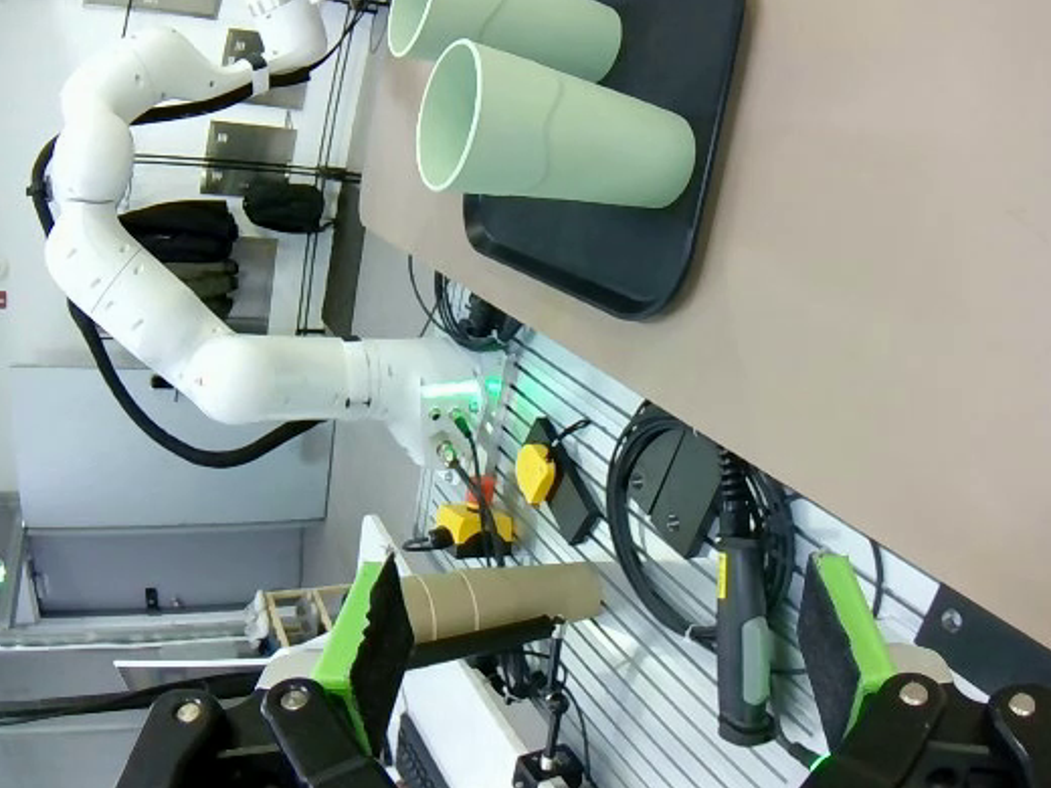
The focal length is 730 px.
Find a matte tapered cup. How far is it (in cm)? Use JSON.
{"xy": [516, 128], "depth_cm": 37.0}
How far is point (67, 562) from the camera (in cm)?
383.7
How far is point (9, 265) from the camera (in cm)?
330.5
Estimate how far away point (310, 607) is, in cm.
350.3
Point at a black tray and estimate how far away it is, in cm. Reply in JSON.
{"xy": [619, 259], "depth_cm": 52.3}
